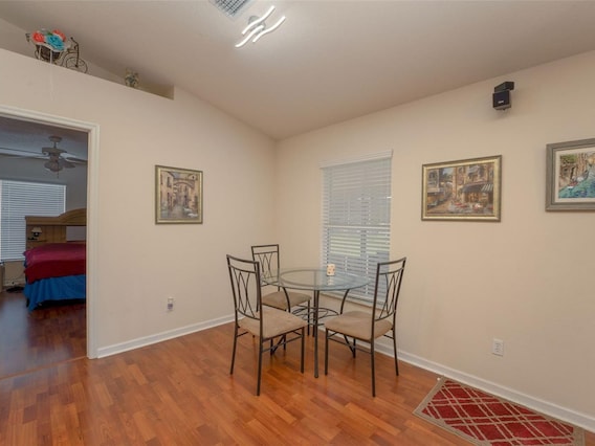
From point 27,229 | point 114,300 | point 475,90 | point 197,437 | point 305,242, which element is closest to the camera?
point 197,437

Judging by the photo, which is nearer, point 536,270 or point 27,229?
point 536,270

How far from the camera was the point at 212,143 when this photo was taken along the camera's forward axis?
351 centimetres

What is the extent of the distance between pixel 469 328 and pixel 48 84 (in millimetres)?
4012

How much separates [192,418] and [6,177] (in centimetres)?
643

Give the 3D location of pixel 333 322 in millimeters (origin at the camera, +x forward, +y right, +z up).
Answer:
(2448, 314, -853)

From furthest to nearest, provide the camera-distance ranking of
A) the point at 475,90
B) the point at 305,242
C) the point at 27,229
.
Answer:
the point at 27,229, the point at 305,242, the point at 475,90

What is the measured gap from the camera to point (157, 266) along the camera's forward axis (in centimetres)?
314

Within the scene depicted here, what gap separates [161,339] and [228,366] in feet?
3.30

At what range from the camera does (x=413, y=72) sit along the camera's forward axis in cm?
227

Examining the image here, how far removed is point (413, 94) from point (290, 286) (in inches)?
79.2

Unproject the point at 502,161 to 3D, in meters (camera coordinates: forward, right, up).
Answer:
(2.11, 1.55, 0.46)

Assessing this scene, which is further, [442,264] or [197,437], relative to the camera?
[442,264]

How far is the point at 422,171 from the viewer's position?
2.57 m

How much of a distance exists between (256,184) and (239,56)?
5.75 feet

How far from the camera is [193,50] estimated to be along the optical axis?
8.37 feet

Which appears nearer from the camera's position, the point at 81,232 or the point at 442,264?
the point at 442,264

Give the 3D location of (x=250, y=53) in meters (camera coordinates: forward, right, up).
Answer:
(2.42, -0.38, 1.41)

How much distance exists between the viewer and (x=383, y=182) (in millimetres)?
2925

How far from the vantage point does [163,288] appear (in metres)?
3.19

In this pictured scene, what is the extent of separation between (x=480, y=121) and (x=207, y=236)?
3001 millimetres

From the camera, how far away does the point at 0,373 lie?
2.48 m

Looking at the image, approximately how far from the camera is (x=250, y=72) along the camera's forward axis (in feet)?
8.82
